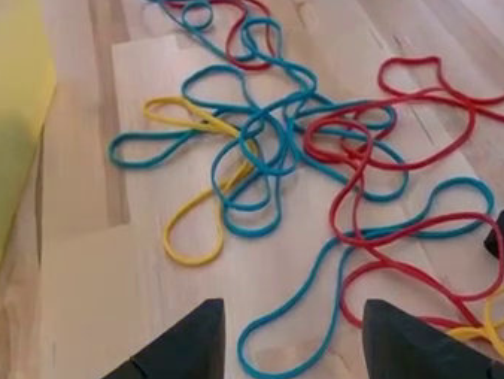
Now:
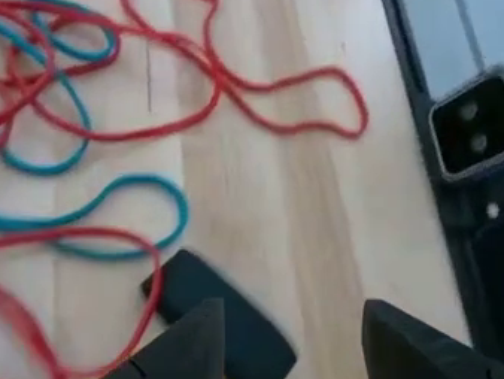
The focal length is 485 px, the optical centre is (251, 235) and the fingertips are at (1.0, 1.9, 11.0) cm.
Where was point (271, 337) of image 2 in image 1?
out of view
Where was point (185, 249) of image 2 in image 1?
out of view
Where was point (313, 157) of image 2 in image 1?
out of view
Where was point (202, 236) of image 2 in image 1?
out of view
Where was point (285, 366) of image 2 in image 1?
out of view
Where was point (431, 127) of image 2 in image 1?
out of view
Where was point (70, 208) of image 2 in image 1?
[417, 212]
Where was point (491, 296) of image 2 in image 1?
out of view
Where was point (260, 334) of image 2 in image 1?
out of view
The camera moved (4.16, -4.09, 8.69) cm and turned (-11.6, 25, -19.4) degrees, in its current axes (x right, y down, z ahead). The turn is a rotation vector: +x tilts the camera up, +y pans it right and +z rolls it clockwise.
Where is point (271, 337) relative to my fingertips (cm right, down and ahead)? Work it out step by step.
Same point in image 1: out of view, so can't triangulate
Depth by eye ≈ 15.7 cm
Right of the camera = (x − centre x) × depth / focal length = (271 − 251) × 15.7 / 485 = 0.6 cm
Down from the camera = (y − centre y) × depth / focal length = (337 − 235) × 15.7 / 485 = 3.3 cm
Offset = (right, down, depth) − fingertips = (0.6, 3.3, 15.7) − (1.0, 1.9, 11.0) = (-0.4, 1.4, 4.7) cm
If I closed now, would that point be between the fingertips? no
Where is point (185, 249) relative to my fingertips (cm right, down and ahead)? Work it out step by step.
Same point in image 1: out of view, so can't triangulate
Depth by eye ≈ 15.8 cm
Right of the camera = (x − centre x) × depth / focal length = (185 − 251) × 15.8 / 485 = -2.2 cm
Down from the camera = (y − centre y) × depth / focal length = (249 − 235) × 15.8 / 485 = 0.5 cm
Offset = (right, down, depth) − fingertips = (-2.2, 0.5, 15.8) − (1.0, 1.9, 11.0) = (-3.2, -1.4, 4.8) cm
If I closed now, would that point be between the fingertips? no
